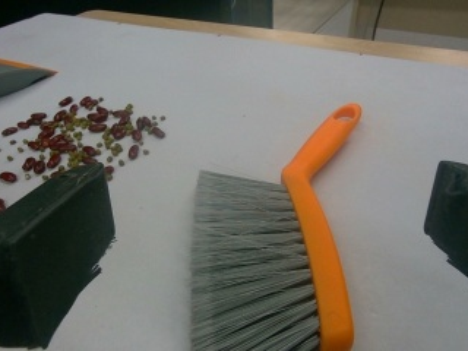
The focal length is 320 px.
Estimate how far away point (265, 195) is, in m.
0.207
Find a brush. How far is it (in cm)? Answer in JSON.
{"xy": [269, 296], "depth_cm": 16.0}
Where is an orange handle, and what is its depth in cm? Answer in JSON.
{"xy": [331, 135], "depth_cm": 24.3}
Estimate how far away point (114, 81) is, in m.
0.372
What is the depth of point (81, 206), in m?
0.073
